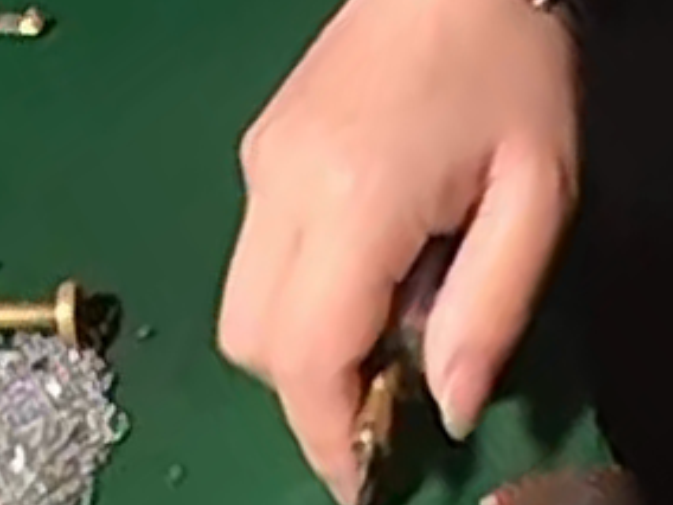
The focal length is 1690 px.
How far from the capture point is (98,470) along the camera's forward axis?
379 mm

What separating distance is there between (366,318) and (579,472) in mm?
67

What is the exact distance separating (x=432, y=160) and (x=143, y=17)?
0.145m

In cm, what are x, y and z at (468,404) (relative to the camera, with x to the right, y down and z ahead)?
(2.7, 3.1, 34.8)

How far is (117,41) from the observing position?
0.457 metres

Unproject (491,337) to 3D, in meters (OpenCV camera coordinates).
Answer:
(0.032, 0.018, 0.348)

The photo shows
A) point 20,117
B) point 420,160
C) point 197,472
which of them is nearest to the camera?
point 420,160

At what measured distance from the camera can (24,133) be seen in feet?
1.455

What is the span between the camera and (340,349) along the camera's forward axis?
13.59 inches

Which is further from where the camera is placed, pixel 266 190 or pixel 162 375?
pixel 162 375

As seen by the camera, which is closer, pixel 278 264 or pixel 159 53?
pixel 278 264

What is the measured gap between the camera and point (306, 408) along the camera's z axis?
0.349 m

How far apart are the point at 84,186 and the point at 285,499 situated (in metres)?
0.113

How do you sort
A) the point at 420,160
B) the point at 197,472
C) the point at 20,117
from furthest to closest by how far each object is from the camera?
the point at 20,117 → the point at 197,472 → the point at 420,160

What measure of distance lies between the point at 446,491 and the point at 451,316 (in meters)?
0.048

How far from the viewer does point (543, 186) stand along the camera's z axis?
13.81 inches

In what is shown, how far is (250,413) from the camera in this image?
1.281 ft

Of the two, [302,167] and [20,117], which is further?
[20,117]

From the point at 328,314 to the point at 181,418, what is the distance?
6.3 cm

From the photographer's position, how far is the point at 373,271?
34.3 centimetres

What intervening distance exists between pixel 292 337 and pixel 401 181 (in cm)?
4.0

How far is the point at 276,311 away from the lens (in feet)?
1.152

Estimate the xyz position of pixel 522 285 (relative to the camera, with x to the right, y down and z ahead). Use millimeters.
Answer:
(38, 7, 349)
